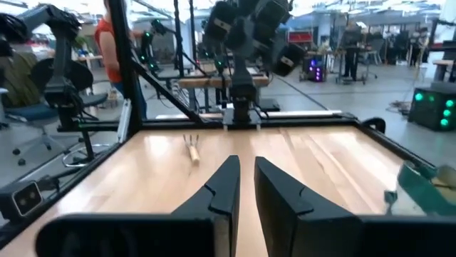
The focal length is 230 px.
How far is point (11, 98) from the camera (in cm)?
242.1
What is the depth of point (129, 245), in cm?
3.5
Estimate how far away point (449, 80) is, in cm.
349.5
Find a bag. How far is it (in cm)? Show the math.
Pixel: (23, 96)
Endpoints: (16, 52), (22, 106)
Apparent span = sqrt((22 - 16)^2 + (106 - 52)^2) = 54 px
True span: about 60.2 cm
Depth = focal length * true span / apparent span = 230 * 60.2 / 54 = 256.4 cm
